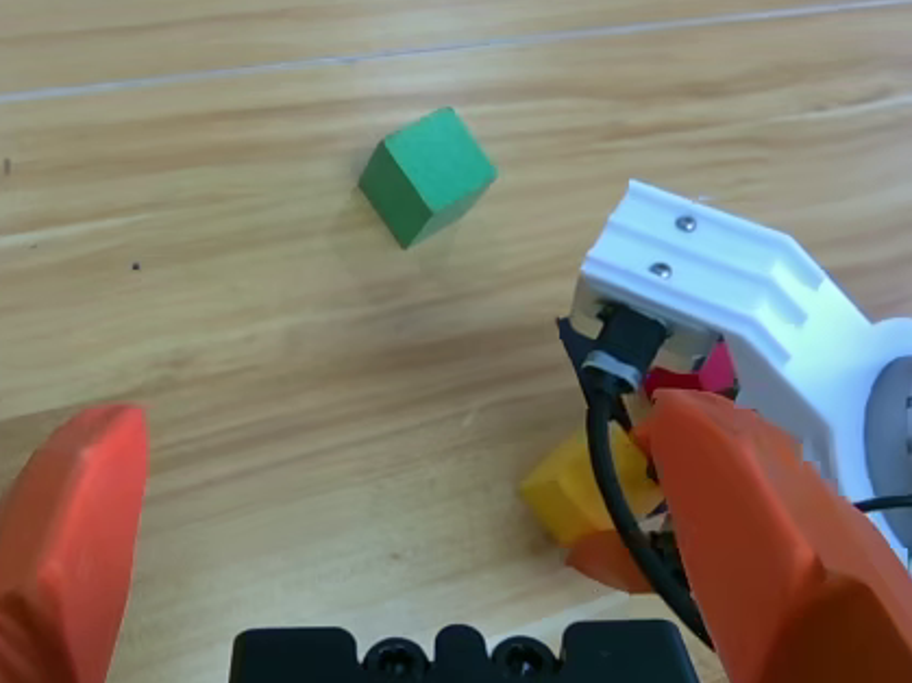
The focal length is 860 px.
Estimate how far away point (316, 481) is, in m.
0.366
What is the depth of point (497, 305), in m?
0.410
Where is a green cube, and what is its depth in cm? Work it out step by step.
Pixel: (425, 177)
Edges: (377, 208), (474, 143)
Apparent span = sqrt((474 - 377)^2 + (208 - 143)^2) = 117 px
Real span: about 5.3 cm
Distance = focal length * real span / apparent span = 860 * 5.3 / 117 = 39.0 cm
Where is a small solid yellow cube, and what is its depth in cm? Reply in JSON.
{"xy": [560, 492], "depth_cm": 35.4}
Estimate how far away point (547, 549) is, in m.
0.384
